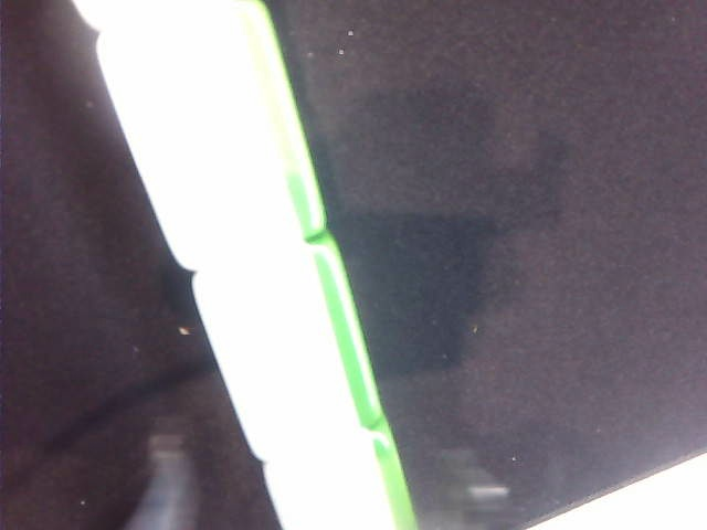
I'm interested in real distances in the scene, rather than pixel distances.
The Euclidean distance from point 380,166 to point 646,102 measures 6.7 cm.
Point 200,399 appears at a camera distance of 11.8 cm.
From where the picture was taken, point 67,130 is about 9.9 cm away.
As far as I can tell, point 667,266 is 13.4 cm from the camera.
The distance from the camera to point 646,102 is 12.1 cm.
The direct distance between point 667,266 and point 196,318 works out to 12.1 cm.
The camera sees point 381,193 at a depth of 11.4 cm.
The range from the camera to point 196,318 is 11.3 cm.
